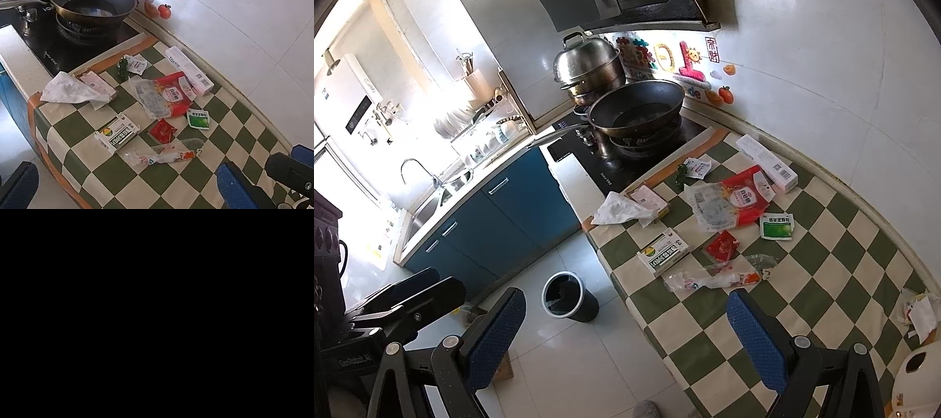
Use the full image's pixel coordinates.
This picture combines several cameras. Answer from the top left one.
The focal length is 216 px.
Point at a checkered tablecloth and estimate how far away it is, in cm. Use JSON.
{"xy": [153, 187], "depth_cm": 47.3}
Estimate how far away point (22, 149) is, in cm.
119.3
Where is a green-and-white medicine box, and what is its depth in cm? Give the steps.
Pixel: (117, 133)
Edge pixels: (109, 122), (126, 144)
Span in the image = √((126 - 109)² + (144 - 122)²) = 28 px
Physical span ≈ 6.7 cm
Depth = focal length · physical span / span in the image = 216 · 6.7 / 28 = 51.7 cm
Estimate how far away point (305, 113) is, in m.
0.539
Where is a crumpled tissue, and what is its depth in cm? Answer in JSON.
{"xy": [72, 90], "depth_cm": 55.2}
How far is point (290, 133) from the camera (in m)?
0.609
